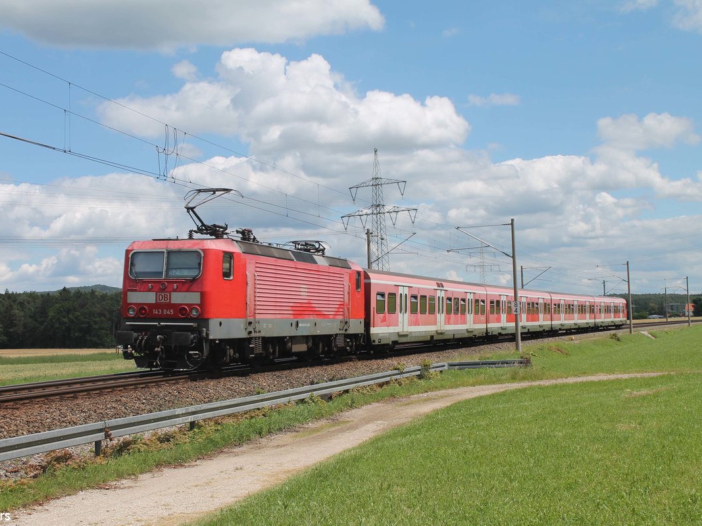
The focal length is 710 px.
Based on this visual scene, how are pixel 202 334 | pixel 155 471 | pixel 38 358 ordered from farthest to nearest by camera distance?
pixel 38 358 > pixel 202 334 > pixel 155 471

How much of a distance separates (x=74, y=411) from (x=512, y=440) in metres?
8.88

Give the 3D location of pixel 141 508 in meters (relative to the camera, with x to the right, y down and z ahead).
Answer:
(-2.75, 3.23, 9.20)

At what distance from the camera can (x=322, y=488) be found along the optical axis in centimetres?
938

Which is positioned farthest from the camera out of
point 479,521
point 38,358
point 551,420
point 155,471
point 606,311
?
point 606,311

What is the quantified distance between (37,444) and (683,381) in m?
18.1

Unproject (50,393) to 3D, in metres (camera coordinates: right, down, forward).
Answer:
(-7.01, 3.05, 16.31)

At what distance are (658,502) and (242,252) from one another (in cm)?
1570

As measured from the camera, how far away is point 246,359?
23174mm

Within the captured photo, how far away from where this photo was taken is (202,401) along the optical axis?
17308 mm

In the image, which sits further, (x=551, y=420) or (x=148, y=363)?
(x=148, y=363)

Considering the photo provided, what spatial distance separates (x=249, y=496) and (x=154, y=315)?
39.1 ft

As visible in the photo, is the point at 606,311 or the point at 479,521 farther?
the point at 606,311

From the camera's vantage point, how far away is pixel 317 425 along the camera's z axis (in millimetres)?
16767

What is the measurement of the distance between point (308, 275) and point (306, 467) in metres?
14.6

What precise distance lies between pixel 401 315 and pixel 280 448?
20.9 metres

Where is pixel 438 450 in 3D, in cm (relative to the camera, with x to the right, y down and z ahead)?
(145, 311, 1176)

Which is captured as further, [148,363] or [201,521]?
[148,363]

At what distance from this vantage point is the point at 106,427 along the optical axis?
11.9 meters

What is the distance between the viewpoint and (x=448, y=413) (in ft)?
56.3

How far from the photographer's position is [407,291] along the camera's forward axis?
35171 mm

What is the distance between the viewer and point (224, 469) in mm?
11858

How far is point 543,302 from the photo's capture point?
182ft
